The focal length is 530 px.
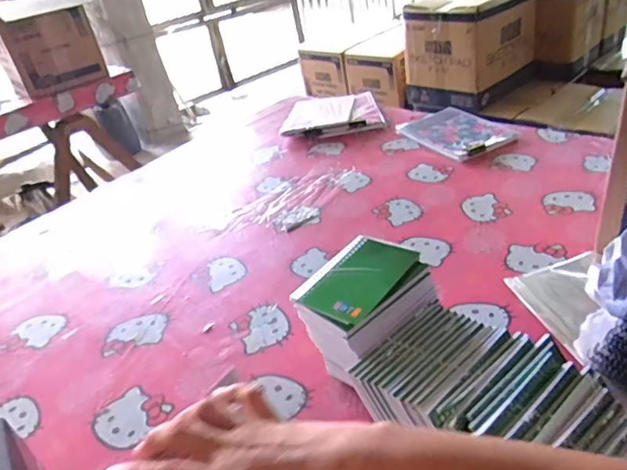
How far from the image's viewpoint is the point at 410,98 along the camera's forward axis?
7.089ft

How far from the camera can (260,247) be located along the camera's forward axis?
0.852 m

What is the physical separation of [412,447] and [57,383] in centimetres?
53.1

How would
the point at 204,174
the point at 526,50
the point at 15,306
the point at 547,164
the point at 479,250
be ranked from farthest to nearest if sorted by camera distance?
the point at 526,50
the point at 204,174
the point at 547,164
the point at 15,306
the point at 479,250

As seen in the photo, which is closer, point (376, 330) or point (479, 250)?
point (376, 330)

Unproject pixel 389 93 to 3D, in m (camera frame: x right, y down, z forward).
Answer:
(0.338, -0.629, 2.315)

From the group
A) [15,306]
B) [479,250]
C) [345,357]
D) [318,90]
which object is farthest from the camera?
[318,90]

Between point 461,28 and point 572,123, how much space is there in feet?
1.788

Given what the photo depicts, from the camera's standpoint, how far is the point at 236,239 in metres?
0.887

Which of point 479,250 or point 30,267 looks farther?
point 30,267

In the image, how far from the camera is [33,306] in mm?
825

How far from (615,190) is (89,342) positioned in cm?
70.9

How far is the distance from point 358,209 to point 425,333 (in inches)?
15.27

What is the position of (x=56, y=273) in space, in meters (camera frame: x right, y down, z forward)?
(-0.415, 0.063, 0.893)

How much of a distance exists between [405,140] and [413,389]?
707 mm

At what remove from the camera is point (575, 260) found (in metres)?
0.665

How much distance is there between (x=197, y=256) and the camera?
0.866 metres

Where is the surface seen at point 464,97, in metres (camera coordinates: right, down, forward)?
(0.577, -0.527, 1.974)

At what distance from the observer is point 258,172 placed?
107.9cm

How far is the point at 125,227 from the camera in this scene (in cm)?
99.5

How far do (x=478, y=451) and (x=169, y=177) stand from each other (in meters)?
0.991

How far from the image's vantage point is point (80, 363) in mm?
701

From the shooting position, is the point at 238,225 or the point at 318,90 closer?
the point at 238,225
